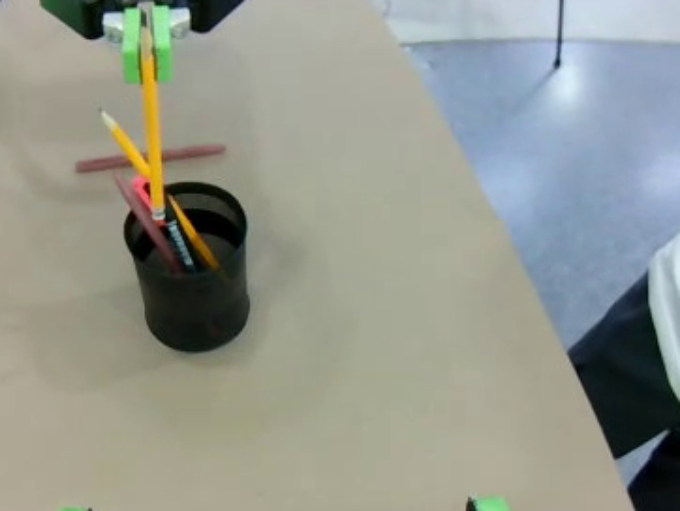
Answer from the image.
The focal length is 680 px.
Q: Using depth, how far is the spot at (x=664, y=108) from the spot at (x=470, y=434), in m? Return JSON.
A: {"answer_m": 2.337}
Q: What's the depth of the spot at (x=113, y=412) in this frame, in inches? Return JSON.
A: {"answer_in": 18.2}
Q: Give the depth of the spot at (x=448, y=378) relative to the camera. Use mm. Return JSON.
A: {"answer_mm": 505}
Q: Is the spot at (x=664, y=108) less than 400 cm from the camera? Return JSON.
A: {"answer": true}
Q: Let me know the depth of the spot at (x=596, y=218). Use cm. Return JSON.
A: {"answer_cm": 197.8}
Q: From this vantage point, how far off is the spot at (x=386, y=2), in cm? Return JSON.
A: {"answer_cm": 257.3}
